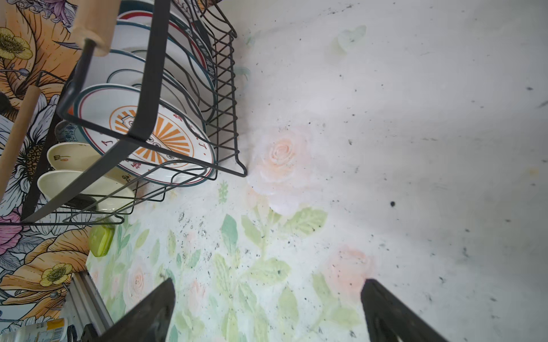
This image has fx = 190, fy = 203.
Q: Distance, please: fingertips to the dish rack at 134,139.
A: About 14.4 cm from the dish rack at 134,139.
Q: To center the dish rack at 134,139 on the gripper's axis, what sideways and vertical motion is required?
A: You'd move 10.4 cm left and 4.7 cm up.
